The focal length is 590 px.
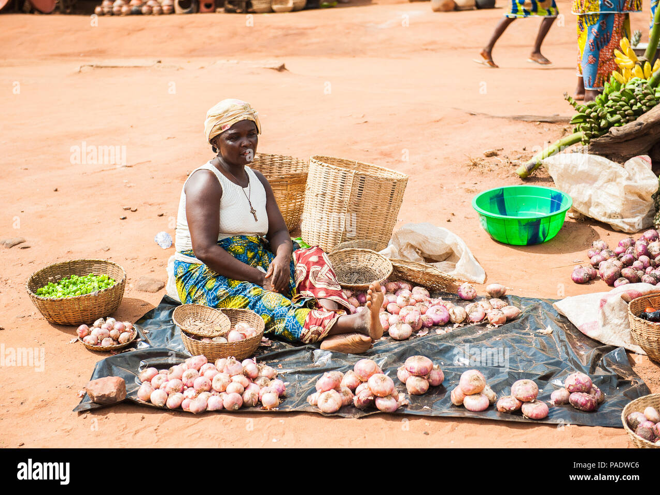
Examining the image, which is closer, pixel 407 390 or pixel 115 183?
pixel 407 390

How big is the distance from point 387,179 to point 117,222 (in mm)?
2415

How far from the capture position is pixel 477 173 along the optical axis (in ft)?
19.7

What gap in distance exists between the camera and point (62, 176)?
237 inches

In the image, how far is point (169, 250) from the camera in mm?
4547

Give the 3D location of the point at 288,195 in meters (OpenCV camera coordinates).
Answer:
(-0.33, -0.41, 4.64)

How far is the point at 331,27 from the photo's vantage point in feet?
51.1

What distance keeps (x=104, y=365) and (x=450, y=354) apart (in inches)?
70.8

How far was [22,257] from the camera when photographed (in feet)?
14.3

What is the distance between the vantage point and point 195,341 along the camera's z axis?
2.97 metres

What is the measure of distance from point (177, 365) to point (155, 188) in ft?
10.4

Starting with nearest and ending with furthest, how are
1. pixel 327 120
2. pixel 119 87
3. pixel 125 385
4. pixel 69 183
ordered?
pixel 125 385 → pixel 69 183 → pixel 327 120 → pixel 119 87

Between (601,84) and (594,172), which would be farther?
(601,84)

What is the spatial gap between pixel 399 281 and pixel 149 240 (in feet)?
6.71

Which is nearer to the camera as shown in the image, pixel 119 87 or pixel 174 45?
pixel 119 87

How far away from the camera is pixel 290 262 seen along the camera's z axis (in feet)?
11.6

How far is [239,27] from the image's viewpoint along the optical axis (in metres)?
15.6

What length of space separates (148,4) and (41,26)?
3.05 m

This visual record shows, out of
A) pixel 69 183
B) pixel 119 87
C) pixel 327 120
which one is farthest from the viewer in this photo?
pixel 119 87

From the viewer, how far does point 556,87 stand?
9.59 meters

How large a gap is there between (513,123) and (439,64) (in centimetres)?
579

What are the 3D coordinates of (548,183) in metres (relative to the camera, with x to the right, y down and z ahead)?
(2.11, -0.62, 5.72)

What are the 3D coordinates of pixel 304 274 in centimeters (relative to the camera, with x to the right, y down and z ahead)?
(-15, 16, 346)
